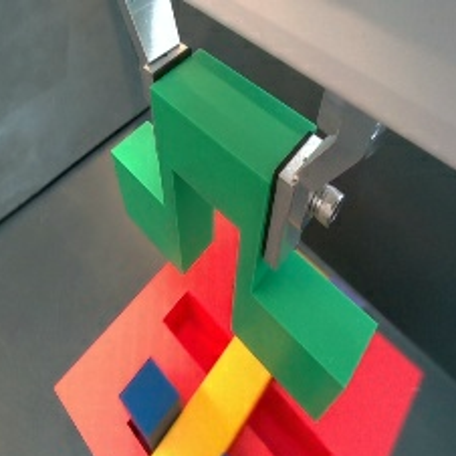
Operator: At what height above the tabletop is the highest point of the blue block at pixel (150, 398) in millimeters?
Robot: roughly 109 mm
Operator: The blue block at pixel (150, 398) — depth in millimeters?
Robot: roughly 212 mm
